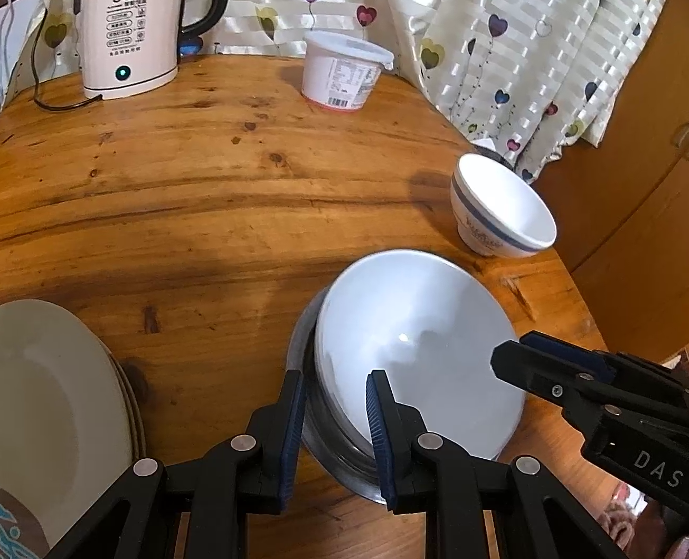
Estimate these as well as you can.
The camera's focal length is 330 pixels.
Report the depth difference of the spot at pixel (362, 499) with respect to the shallow steel basin at (334, 451).
(a) 1.1 in
(b) 0.2 in
(c) 0.5 in
(d) 2.4 in
Answer: a
At what distance from the camera does the tilted white ceramic bowl at (413, 361) appear?
(a) 13.3 in
(b) 4.6 in
(c) 9.4 in
(d) 6.6 in
Answer: d
How far into the scene is the spot at pixel (574, 245), counting from the camera?
(a) 33.0 in
(b) 20.0 in
(c) 89.3 in
(d) 54.3 in
Answer: a
How far off is the spot at pixel (342, 304) from whoever took this picture?
(a) 5.7 in
(b) 16.2 in
(c) 27.4 in
(d) 9.6 in
Answer: a
